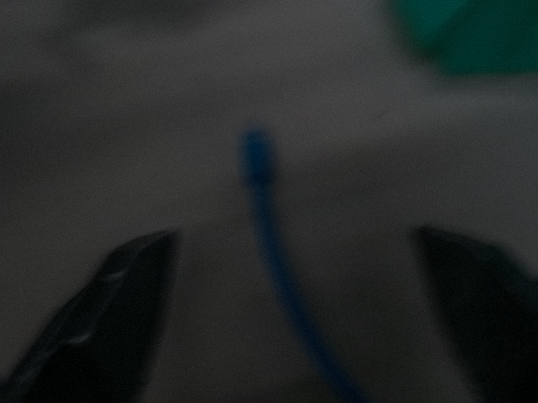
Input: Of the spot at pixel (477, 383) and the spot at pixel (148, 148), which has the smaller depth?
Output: the spot at pixel (477, 383)
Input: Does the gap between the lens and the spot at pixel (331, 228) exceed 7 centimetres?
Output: yes
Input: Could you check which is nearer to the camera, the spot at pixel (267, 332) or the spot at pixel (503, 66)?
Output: the spot at pixel (267, 332)
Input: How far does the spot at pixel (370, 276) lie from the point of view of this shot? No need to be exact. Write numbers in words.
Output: ten centimetres
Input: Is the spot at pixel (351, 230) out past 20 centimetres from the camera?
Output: no
